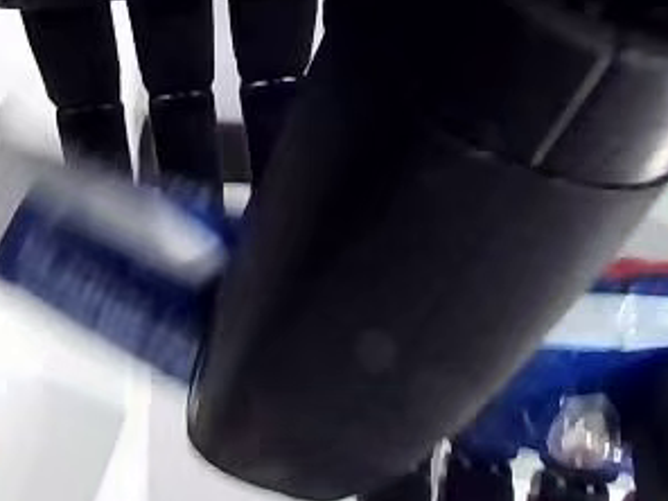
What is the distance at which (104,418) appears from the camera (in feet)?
1.832

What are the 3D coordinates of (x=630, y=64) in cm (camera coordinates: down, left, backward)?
(-1.2, -1.9, -4.7)

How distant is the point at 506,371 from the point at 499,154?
0.028 metres

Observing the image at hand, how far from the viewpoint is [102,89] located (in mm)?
125

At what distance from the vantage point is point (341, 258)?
6.2 centimetres

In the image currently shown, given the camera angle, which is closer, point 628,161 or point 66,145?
point 628,161

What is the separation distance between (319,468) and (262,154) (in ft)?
0.210

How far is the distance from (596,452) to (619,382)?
0.059 ft

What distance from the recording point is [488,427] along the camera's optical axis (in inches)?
5.70

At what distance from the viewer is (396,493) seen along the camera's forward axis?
184mm

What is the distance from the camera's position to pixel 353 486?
9.0 cm

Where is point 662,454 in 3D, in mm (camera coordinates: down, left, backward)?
(33, -53, -125)

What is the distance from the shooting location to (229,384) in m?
0.080

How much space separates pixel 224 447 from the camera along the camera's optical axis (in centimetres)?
8.7

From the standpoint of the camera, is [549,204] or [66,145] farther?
[66,145]

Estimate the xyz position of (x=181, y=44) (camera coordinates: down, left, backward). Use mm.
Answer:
(-37, 28, -120)

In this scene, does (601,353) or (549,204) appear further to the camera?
(601,353)

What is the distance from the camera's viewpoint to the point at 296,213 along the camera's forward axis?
0.204ft

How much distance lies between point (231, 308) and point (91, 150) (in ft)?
0.232

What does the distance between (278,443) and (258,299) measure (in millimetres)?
22
